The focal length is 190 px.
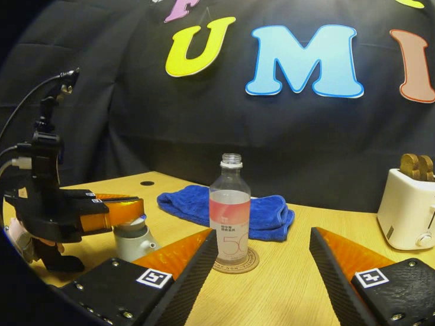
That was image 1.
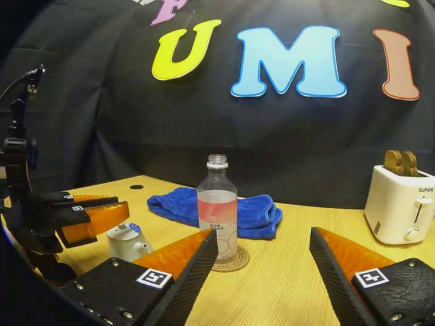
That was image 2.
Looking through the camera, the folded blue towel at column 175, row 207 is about 0.481 m away.
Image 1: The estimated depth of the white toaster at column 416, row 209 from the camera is 0.169 m.
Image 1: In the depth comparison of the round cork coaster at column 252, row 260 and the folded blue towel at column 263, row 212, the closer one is the round cork coaster.
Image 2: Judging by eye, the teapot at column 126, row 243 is 0.235 m from the camera.
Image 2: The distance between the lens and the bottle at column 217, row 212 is 0.249 m.
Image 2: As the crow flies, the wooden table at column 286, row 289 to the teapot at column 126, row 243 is 0.238 m.
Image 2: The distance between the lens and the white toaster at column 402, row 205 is 0.198 m.
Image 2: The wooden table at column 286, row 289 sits 0.200 m from the camera.
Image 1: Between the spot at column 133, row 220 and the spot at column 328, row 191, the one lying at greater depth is the spot at column 328, row 191.
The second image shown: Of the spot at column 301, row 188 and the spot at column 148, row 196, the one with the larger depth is the spot at column 148, row 196.
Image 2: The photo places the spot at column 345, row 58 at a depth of 0.364 m.
